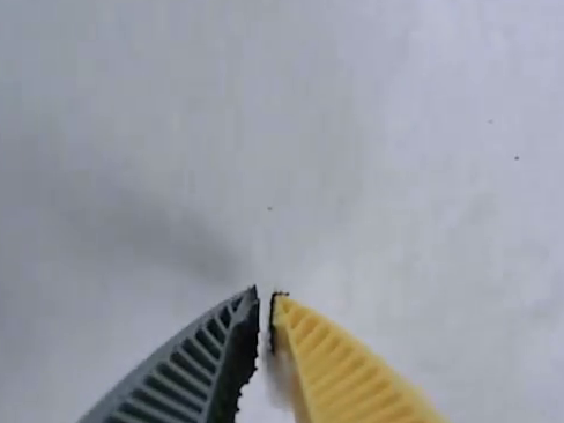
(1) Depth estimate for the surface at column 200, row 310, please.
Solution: 129 mm.
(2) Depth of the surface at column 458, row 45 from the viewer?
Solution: 132 mm.
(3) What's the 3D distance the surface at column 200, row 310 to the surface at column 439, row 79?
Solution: 84 mm.
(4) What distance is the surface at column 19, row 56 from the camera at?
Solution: 121 mm.
